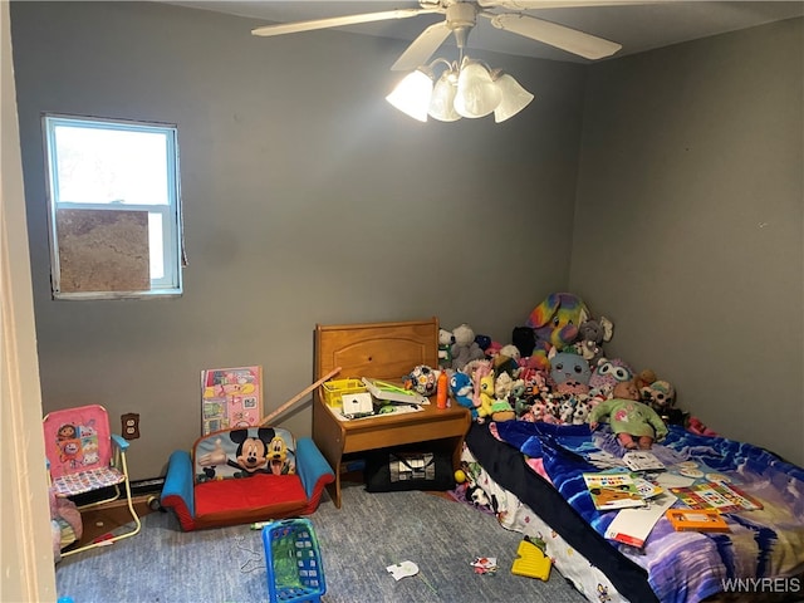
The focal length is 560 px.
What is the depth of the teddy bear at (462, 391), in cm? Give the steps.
Endpoints: (466, 373), (472, 418)
Real size ≈ 26.0 cm
Apparent size = √((472 − 466)² + (418 − 373)²) = 45 px
Depth = focal length × real size / apparent size = 560 × 26.0 / 45 = 323.6 cm
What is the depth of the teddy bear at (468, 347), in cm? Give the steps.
Endpoints: (463, 323), (463, 370)
Real size ≈ 28.5 cm
Apparent size = 370 − 323 = 47 px
Depth = focal length × real size / apparent size = 560 × 28.5 / 47 = 339.6 cm
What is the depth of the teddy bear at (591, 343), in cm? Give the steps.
Endpoints: (603, 316), (586, 360)
Real size ≈ 30.0 cm
Apparent size = √((603 − 586)² + (360 − 316)²) = 47 px
Depth = focal length × real size / apparent size = 560 × 30.0 / 47 = 357.4 cm
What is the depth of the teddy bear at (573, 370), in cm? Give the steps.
Endpoints: (549, 370), (591, 370)
Real size ≈ 25.5 cm
Apparent size = 591 − 549 = 42 px
Depth = focal length × real size / apparent size = 560 × 25.5 / 42 = 340.0 cm
